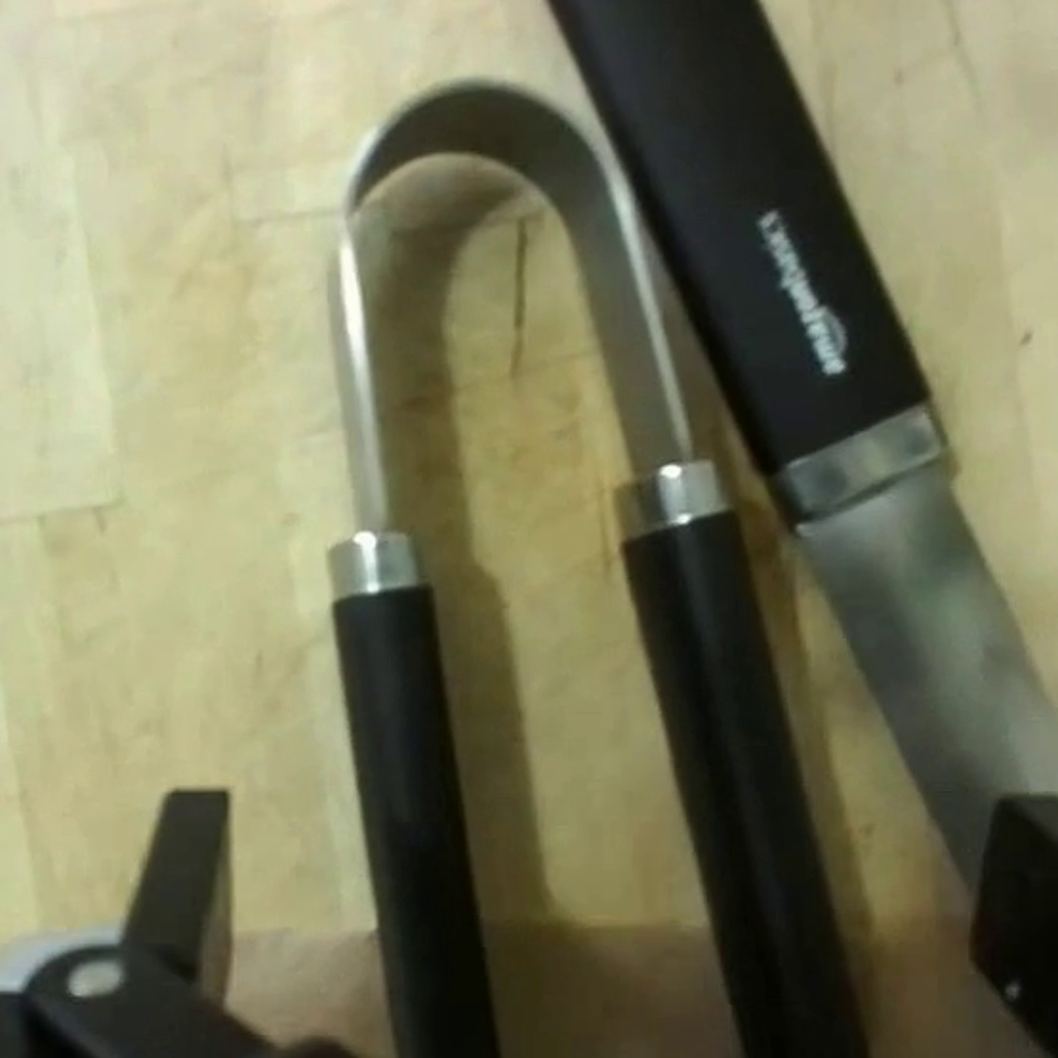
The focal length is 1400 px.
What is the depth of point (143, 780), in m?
0.217
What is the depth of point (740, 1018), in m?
0.209
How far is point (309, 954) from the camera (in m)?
0.219
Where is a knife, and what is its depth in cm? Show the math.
Pixel: (679, 58)
Edge pixels: (750, 450), (921, 374)
Size in the image = sqrt((921 - 750)^2 + (450 - 374)^2) = 187 px
Physical size: about 2.6 cm
Distance from the camera = focal length * physical size / size in the image = 1400 * 2.6 / 187 = 19.5 cm
